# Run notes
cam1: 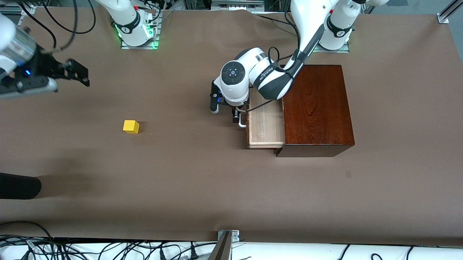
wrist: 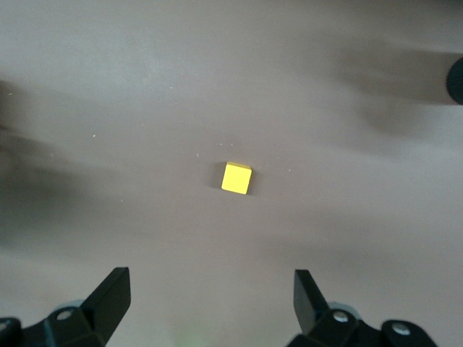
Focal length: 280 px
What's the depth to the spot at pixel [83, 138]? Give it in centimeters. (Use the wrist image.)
approximately 58.1 centimetres
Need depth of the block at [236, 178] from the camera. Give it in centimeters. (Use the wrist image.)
approximately 55.2 centimetres
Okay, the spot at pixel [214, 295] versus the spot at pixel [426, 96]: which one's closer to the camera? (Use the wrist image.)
the spot at pixel [426, 96]
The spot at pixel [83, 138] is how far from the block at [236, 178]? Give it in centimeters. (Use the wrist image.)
approximately 33.1 centimetres
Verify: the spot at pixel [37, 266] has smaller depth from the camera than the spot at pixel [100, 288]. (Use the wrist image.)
no
